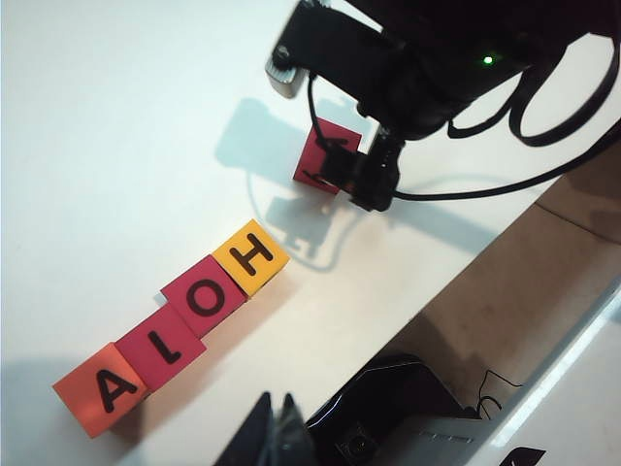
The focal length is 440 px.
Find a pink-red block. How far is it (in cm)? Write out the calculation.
Pixel: (160, 345)
Opposite edges: (141, 322), (179, 371)
Size in pixels = sqrt((179 - 141)^2 + (371 - 322)^2) = 62 px
Real size ≈ 5.1 cm
Distance = focal length * real size / size in pixels = 440 * 5.1 / 62 = 36.2 cm
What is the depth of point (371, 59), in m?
0.299
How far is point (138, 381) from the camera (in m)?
0.355
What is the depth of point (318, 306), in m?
0.445
